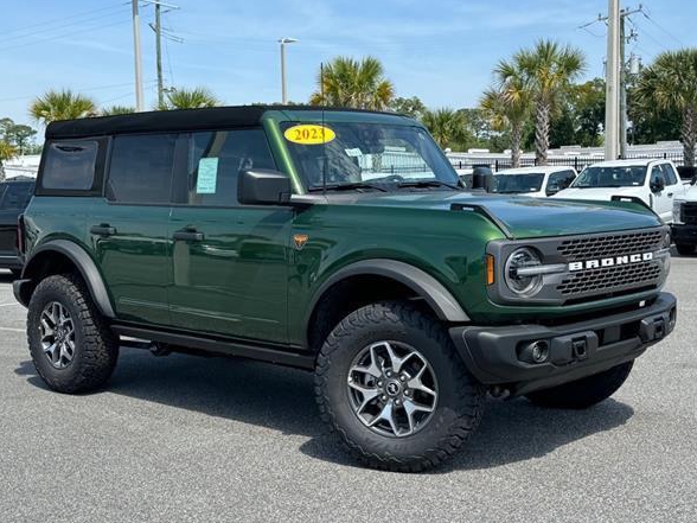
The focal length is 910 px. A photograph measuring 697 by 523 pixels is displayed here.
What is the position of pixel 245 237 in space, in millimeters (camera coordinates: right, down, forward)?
(-607, -140, 5397)

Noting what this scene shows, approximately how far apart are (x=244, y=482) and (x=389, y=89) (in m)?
28.8

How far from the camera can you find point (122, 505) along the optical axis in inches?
172

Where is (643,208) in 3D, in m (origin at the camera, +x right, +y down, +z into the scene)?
(1.76, -0.32, 5.47)

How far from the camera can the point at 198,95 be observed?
32052 millimetres

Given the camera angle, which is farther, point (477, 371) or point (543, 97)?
point (543, 97)

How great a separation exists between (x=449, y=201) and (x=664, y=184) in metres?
14.0

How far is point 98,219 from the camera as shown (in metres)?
6.42

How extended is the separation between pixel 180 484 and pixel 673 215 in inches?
529

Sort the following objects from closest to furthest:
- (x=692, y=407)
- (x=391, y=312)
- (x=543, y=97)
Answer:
(x=391, y=312) → (x=692, y=407) → (x=543, y=97)

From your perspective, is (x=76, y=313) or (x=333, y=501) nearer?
(x=333, y=501)

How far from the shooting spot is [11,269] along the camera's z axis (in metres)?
15.7

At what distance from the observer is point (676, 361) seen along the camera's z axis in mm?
7386

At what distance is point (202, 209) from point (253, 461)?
164 centimetres

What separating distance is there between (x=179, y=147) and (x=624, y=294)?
2937 mm

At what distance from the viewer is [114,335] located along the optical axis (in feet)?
21.7

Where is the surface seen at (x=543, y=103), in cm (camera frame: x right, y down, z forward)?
(650, -525, 3050)

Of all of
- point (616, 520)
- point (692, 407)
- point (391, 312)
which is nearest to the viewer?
point (616, 520)

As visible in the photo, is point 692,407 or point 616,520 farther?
point 692,407

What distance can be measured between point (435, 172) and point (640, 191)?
12.2m

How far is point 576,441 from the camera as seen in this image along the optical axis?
5.25 metres

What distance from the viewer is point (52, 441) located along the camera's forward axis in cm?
553

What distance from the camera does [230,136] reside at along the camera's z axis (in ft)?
18.6
